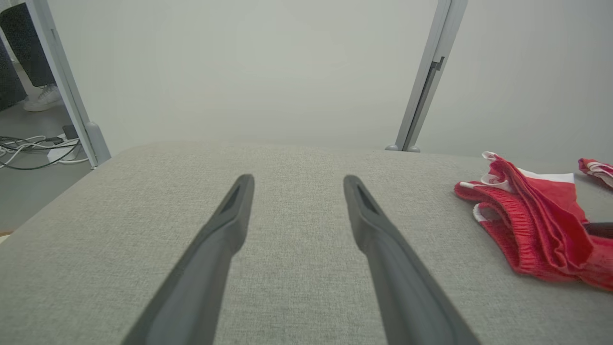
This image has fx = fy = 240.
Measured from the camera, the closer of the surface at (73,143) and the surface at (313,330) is the surface at (313,330).
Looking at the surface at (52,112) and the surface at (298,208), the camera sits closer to the surface at (298,208).
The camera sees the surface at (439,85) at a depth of 62.6 centimetres.
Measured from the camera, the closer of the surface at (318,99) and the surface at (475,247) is the surface at (475,247).
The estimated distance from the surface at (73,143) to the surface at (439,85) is 146.2 centimetres.
